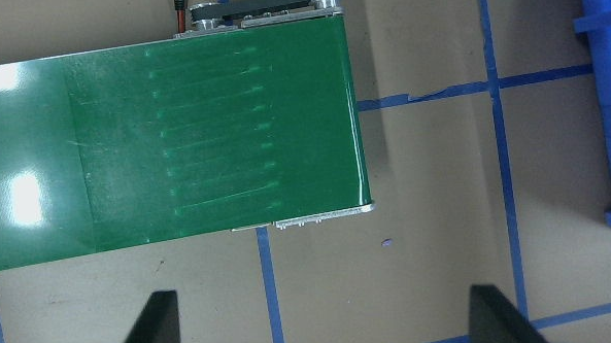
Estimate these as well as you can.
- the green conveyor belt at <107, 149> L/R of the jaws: left
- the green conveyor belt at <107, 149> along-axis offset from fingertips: 20 centimeters
